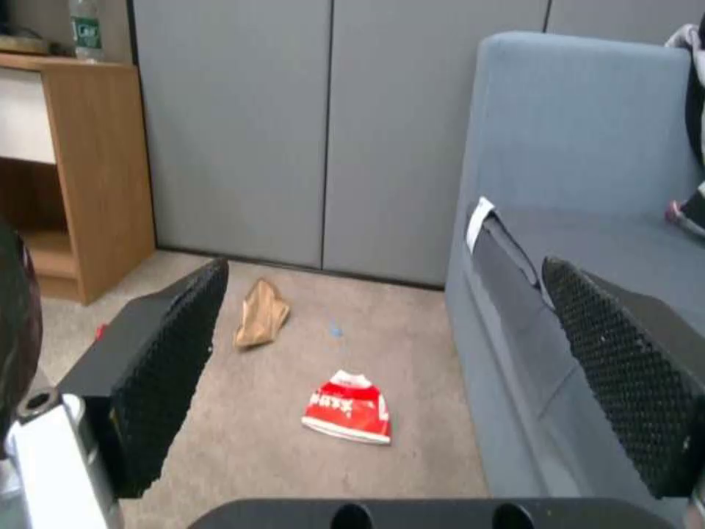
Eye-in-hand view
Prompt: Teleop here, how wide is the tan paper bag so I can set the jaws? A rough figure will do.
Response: ~11 centimetres

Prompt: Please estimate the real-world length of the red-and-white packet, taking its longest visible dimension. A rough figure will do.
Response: ~16 centimetres

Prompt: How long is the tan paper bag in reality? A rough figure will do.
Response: ~18 centimetres

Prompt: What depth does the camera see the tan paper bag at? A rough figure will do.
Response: ~94 centimetres

